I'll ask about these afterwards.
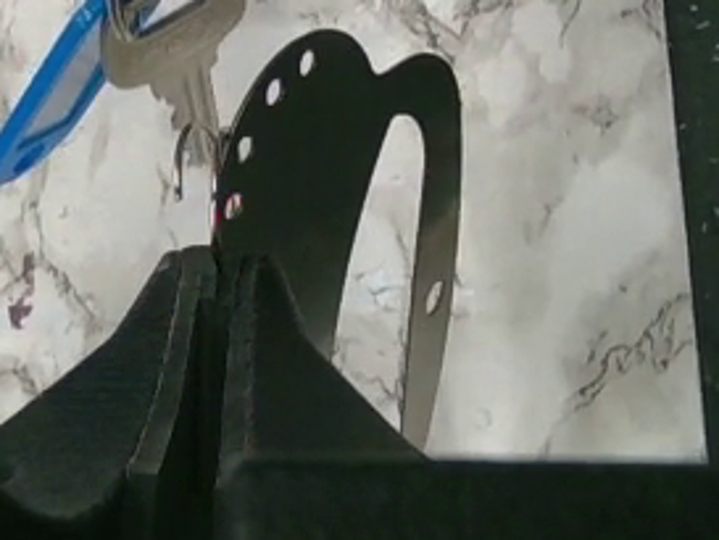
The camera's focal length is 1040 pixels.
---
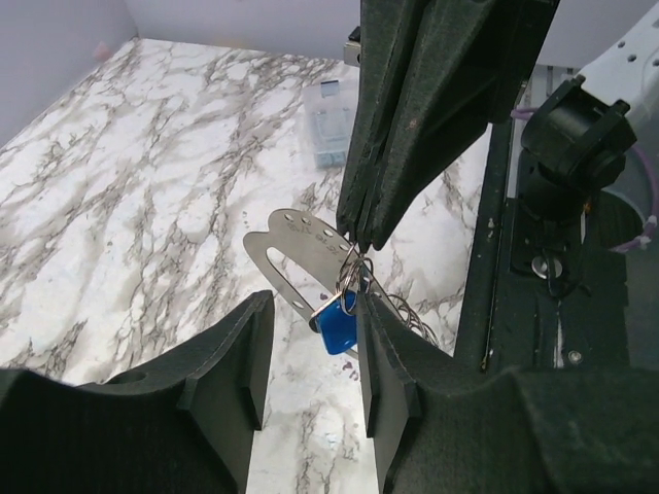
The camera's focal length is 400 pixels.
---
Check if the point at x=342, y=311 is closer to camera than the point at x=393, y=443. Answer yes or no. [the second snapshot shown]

no

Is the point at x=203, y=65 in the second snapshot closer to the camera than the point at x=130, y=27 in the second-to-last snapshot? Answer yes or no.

no

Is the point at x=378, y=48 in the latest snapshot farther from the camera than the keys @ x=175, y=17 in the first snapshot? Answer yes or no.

no

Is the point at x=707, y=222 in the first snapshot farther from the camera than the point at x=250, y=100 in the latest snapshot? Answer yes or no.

no

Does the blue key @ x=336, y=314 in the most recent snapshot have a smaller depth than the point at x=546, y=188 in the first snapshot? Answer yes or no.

yes

